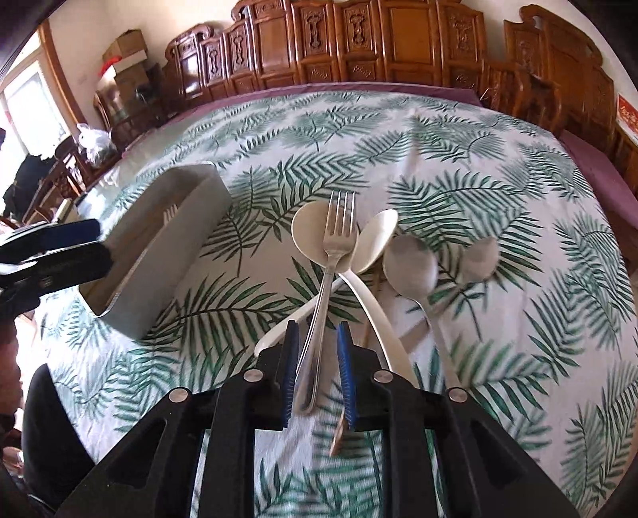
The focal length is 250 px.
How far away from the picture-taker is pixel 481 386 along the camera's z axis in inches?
4.89

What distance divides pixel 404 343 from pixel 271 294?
0.109 metres

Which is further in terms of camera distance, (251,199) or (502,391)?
(251,199)

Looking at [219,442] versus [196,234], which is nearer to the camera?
[219,442]

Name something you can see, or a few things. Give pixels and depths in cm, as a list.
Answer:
- wooden stick (339, 434): 12.6 cm
- metal fork (335, 247): 19.5 cm

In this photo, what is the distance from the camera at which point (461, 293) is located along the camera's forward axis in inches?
6.50

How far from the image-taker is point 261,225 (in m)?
0.244

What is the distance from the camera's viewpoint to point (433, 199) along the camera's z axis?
224 mm

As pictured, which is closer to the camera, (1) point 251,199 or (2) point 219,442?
(2) point 219,442

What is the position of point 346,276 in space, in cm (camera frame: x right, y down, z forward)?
(2.1, 0.5, 17.6)

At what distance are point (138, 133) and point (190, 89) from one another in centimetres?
48.2

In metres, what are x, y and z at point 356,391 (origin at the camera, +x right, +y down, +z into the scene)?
(0.013, 0.042, 0.076)

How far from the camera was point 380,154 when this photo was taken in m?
0.286

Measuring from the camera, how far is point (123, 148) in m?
1.157

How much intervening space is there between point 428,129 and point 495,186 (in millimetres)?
159

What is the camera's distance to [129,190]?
41.7cm

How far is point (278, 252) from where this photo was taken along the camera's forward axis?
0.722 feet

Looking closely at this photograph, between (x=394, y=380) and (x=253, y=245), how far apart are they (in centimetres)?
18.9
